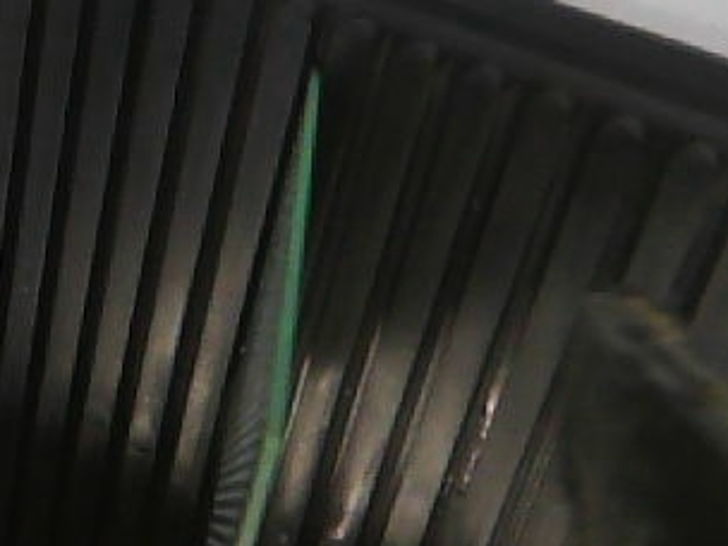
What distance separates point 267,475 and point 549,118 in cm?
7.3

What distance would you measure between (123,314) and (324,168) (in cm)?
4.9

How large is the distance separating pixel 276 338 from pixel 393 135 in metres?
0.056

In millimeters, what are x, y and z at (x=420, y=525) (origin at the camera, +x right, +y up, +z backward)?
(8, -39, -195)

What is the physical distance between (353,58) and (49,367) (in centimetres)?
8.5

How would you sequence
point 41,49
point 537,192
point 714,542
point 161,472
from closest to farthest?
point 714,542
point 537,192
point 41,49
point 161,472

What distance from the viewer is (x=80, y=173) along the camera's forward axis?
0.189 metres

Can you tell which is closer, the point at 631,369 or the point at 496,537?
the point at 631,369

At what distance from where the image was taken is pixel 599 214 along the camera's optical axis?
16.2 cm

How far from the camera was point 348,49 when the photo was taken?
166mm

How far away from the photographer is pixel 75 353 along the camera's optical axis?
207 millimetres

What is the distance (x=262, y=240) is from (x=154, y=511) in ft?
0.197

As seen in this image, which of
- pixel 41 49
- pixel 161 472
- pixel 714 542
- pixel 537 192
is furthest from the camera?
pixel 161 472

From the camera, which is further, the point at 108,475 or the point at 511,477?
the point at 108,475

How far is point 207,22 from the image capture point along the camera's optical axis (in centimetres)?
17.0

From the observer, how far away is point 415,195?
17.3cm

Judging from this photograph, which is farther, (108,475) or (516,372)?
(108,475)

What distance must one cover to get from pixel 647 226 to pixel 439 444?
0.161 ft

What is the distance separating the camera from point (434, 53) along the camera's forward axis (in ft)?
0.533

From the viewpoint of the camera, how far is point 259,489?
0.107 metres

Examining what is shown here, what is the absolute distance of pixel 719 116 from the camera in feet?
0.527

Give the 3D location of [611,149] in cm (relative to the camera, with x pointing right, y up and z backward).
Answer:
(3.2, 1.6, -15.8)

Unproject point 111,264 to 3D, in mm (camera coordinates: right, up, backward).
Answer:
(-42, 1, -196)
